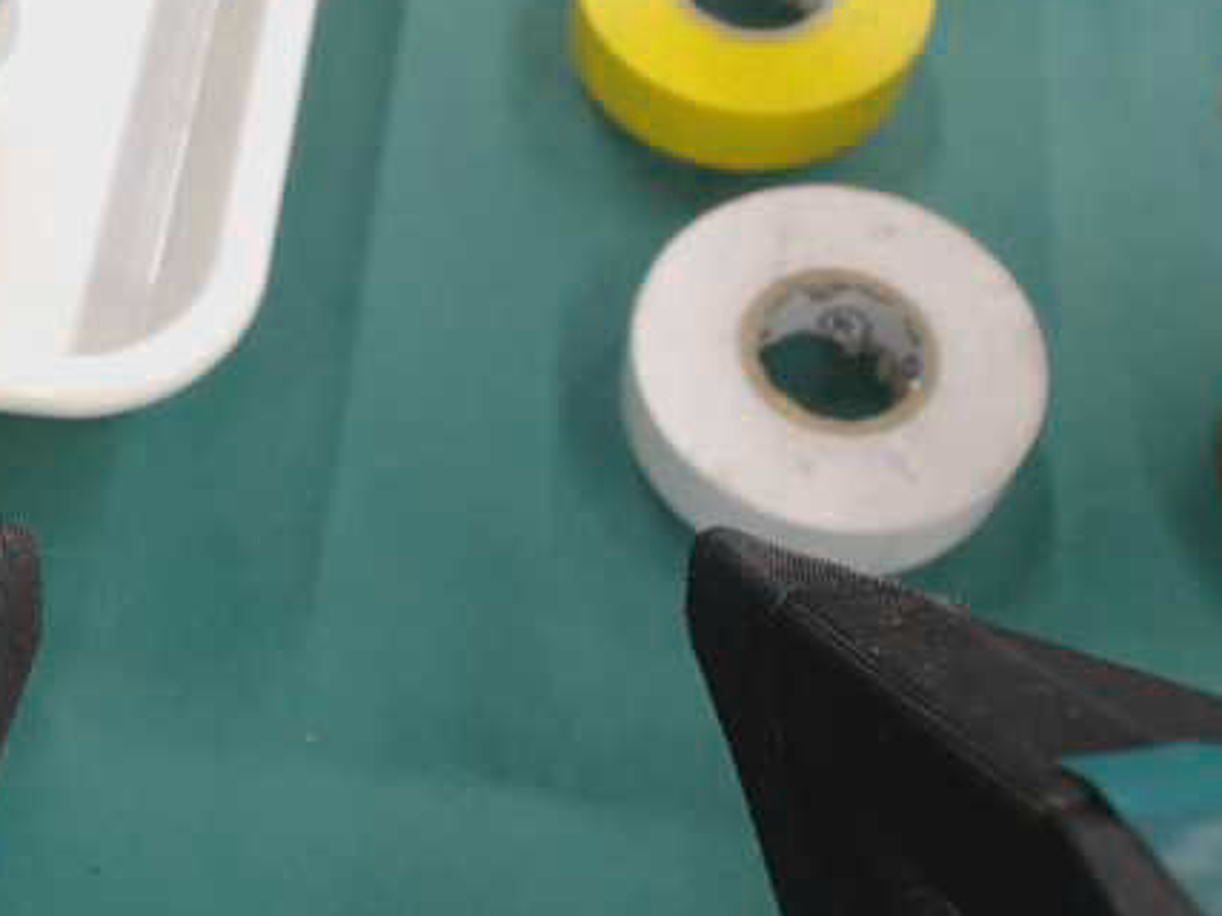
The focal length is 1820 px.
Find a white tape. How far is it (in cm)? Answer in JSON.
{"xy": [868, 270], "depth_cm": 34.9}
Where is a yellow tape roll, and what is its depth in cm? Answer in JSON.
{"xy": [722, 95], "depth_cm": 37.0}
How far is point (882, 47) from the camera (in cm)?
37.5
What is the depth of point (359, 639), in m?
0.33
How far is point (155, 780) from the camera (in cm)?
32.1
